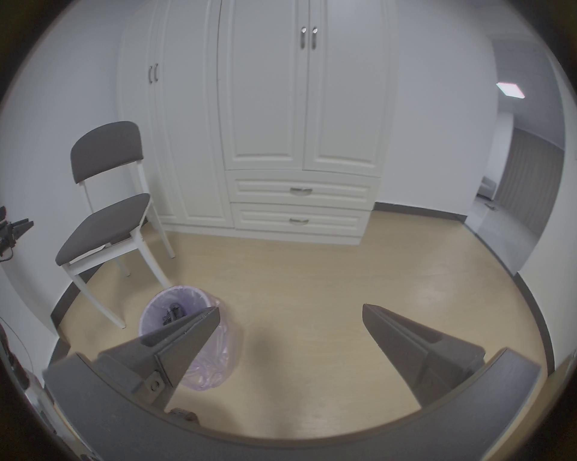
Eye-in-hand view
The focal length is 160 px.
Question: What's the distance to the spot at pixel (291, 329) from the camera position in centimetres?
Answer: 54.3 centimeters

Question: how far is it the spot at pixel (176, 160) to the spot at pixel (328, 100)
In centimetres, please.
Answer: 84.0 centimeters

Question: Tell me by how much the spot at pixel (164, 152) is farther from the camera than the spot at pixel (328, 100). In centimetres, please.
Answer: 16.2 centimeters

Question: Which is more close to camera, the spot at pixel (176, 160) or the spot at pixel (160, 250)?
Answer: the spot at pixel (176, 160)

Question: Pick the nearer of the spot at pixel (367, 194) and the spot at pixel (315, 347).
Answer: the spot at pixel (315, 347)

